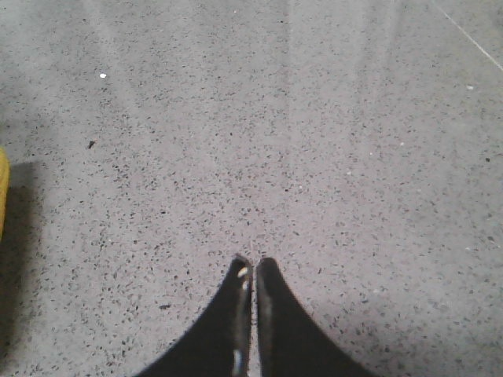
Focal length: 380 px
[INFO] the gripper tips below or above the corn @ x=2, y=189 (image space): below
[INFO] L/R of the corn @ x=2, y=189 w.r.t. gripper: left
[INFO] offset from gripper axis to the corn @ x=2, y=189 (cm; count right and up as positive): [-15.9, -2.2]
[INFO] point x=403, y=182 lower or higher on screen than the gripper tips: higher
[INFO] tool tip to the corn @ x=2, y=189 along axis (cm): 13.3
